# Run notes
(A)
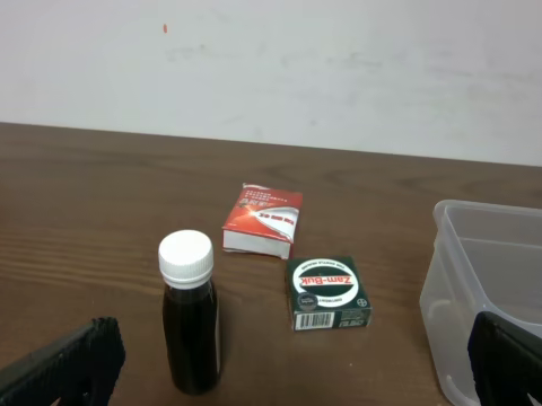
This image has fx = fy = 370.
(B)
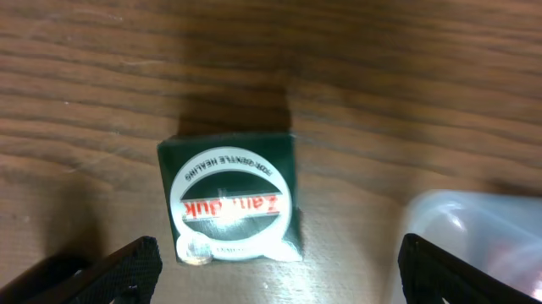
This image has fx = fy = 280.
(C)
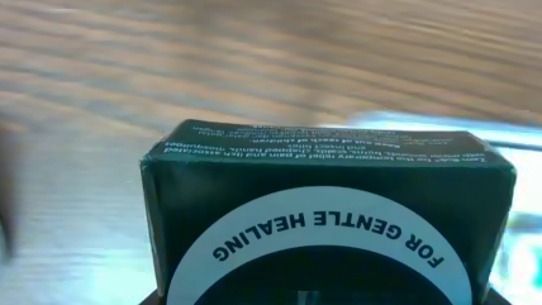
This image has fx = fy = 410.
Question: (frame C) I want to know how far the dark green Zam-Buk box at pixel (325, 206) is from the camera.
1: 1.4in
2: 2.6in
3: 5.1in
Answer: 2: 2.6in

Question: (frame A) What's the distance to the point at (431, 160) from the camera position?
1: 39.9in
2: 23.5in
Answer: 2: 23.5in

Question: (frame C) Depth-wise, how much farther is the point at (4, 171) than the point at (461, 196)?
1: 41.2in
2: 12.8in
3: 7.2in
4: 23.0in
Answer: 3: 7.2in

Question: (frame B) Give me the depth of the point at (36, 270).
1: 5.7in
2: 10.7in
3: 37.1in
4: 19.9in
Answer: 1: 5.7in

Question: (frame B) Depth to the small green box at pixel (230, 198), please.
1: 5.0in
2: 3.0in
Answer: 1: 5.0in

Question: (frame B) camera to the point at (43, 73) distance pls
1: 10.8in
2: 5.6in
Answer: 2: 5.6in

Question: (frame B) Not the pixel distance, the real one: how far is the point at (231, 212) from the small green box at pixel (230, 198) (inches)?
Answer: 0.3in.

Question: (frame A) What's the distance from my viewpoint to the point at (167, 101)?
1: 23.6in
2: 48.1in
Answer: 1: 23.6in

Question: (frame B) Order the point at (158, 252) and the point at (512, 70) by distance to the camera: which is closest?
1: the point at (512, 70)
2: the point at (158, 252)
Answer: 2: the point at (158, 252)

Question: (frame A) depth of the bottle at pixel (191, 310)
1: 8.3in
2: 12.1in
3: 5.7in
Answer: 1: 8.3in

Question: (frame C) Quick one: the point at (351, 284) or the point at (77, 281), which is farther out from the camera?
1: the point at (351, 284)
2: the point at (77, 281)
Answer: 2: the point at (77, 281)

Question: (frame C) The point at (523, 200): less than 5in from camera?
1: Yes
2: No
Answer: 2: No

